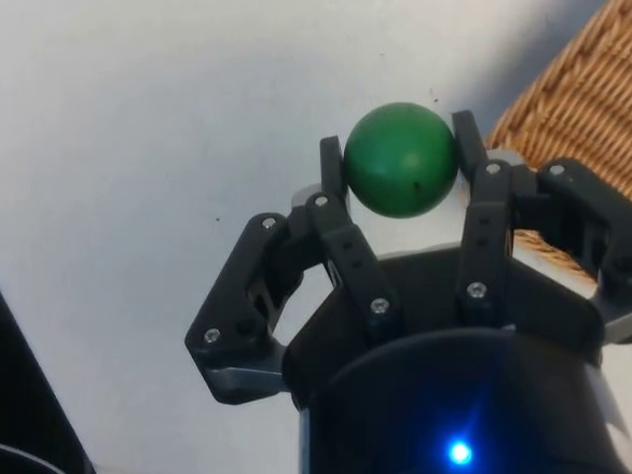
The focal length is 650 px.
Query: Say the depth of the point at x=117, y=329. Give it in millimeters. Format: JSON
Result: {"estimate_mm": 530}
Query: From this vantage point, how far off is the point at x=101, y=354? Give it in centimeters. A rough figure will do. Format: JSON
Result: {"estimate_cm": 55}
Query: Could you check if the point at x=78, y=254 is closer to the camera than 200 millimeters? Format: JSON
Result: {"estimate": false}
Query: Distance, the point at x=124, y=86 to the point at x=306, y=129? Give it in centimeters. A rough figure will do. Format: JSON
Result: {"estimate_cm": 11}
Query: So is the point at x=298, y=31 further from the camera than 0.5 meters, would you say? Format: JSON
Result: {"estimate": false}
